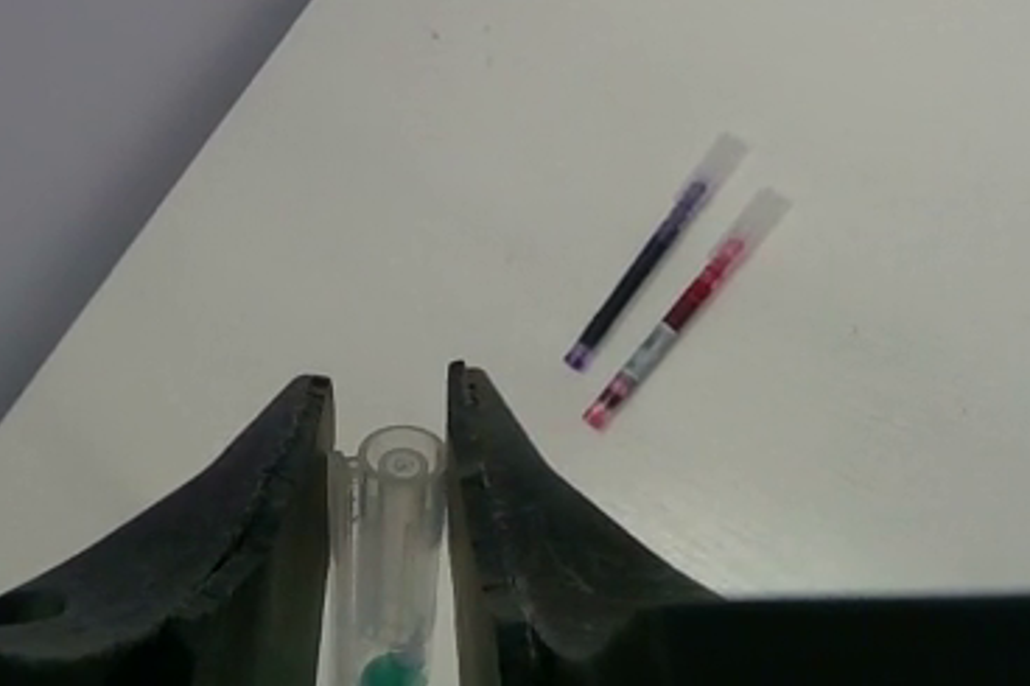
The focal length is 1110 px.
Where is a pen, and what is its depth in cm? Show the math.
Location: (765, 208)
Edges: (592, 423), (779, 193)
Size in the image = √((779 − 592)² + (423 − 193)²) = 296 px
True size ≈ 14.0 cm
Distance = focal length × true size / size in the image = 1110 × 14.0 / 296 = 52.5 cm
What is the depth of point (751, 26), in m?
0.58
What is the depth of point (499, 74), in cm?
64.9
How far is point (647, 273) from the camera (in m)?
0.53
